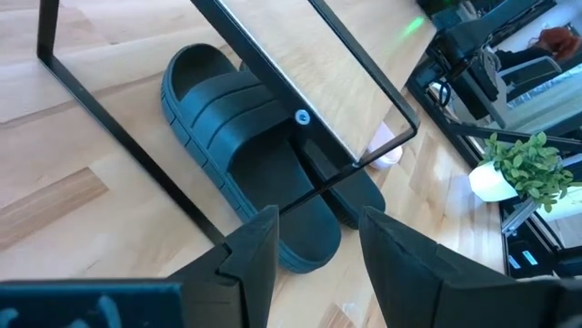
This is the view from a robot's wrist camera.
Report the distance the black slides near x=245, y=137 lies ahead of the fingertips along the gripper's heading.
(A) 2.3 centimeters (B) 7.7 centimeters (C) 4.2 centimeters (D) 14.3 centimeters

(D) 14.3 centimeters

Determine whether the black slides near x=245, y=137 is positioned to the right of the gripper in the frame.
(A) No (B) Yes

(A) No

